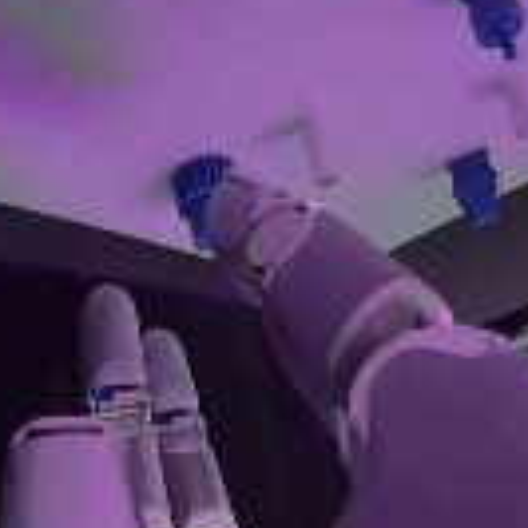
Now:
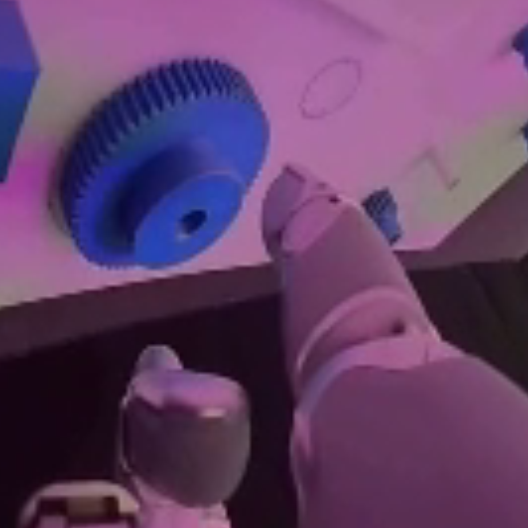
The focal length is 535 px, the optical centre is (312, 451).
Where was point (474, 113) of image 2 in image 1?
[381, 90]
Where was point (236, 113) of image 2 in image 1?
out of view
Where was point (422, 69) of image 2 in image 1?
out of view
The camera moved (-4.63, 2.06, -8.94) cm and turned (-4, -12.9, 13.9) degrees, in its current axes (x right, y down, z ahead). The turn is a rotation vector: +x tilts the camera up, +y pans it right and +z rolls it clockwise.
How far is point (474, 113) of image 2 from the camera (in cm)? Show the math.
In image 1: (381, 90)
Lens distortion: too large to triangulate
Depth by eye ~ 23.4 cm
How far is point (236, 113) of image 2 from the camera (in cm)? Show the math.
In image 1: out of view, so can't triangulate
Depth by eye ~ 12.7 cm
